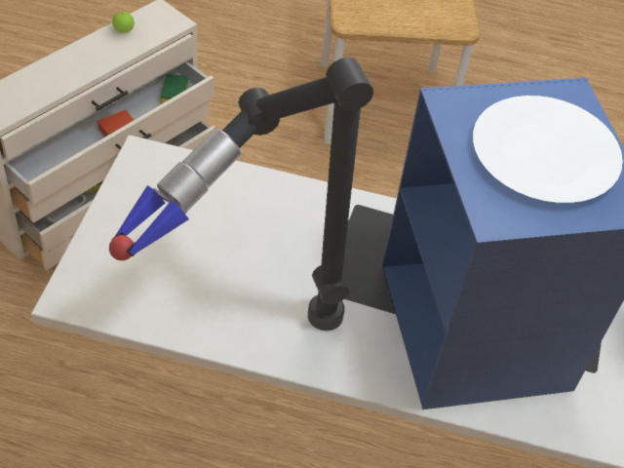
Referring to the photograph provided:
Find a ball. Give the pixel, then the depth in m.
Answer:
(120, 248), 1.489 m

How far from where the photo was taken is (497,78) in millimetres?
3440

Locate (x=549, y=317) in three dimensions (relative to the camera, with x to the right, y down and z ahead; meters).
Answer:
(0.386, 0.135, 1.584)

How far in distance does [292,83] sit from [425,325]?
1.65m

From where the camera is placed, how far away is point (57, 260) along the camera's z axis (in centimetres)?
273.6

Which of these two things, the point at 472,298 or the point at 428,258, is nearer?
the point at 472,298

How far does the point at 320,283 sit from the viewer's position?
1767mm

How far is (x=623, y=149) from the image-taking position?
153.9cm

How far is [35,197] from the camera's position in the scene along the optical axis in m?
2.50

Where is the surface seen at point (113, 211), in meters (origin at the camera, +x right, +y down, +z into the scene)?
(-0.406, -0.047, 1.996)

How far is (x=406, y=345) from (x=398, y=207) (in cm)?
26.1

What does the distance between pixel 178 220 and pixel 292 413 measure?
1142 millimetres

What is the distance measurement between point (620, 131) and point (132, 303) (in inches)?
81.64

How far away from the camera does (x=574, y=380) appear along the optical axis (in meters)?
1.77

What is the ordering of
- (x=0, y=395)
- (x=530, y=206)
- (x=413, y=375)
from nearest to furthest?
(x=530, y=206), (x=413, y=375), (x=0, y=395)

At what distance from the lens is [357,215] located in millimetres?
2039

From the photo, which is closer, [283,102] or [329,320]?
[283,102]

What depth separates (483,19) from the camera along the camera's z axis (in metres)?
3.65
